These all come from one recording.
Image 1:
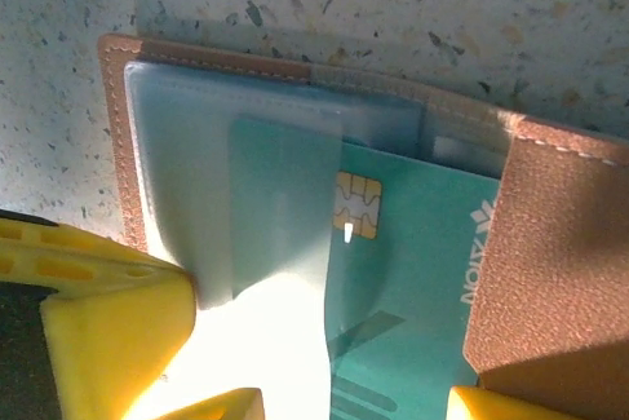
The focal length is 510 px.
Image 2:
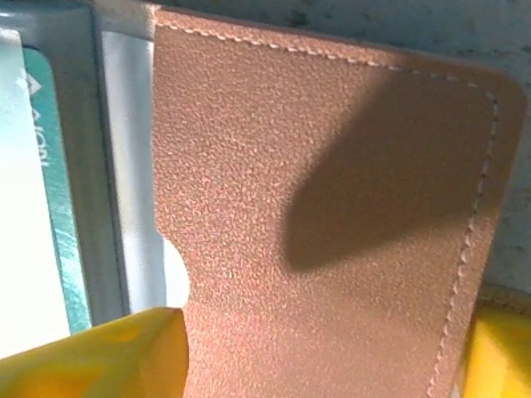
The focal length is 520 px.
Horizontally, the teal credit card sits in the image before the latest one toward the right.
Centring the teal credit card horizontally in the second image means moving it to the right.
